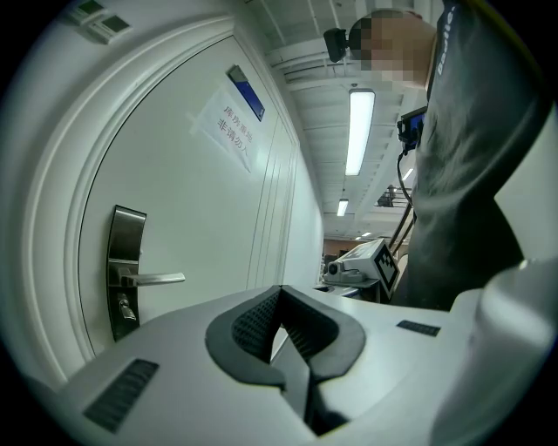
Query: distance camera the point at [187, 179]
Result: 30.4 cm
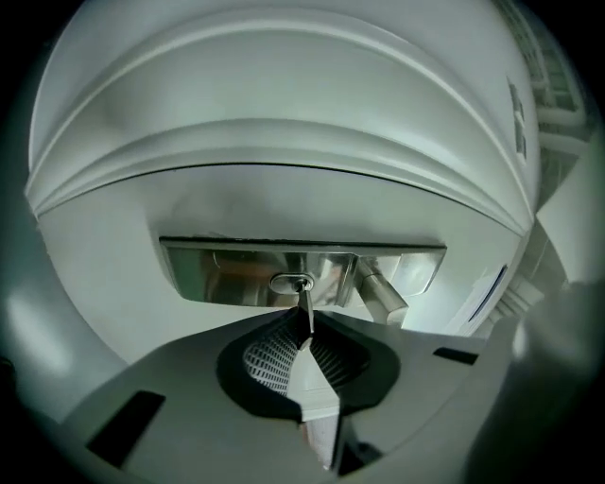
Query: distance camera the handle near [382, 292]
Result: 11.0 cm
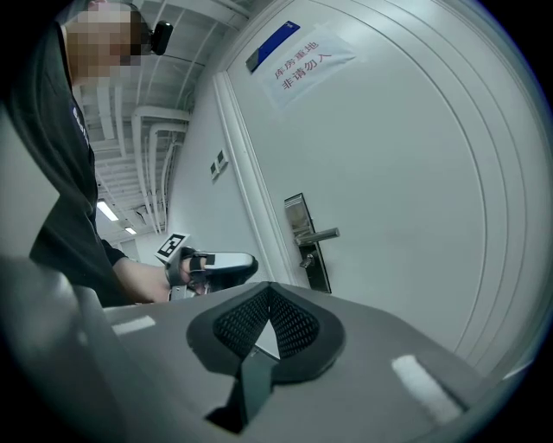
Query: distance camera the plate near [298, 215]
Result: 39.8 cm
